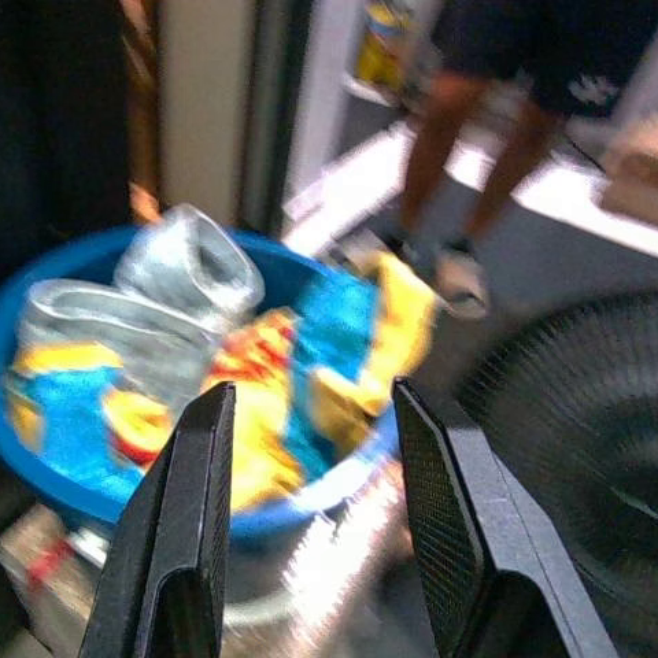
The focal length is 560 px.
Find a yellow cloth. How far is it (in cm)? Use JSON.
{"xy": [344, 405], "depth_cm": 41.7}
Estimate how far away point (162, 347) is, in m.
0.445
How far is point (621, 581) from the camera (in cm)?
44.9
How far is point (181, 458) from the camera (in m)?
0.085
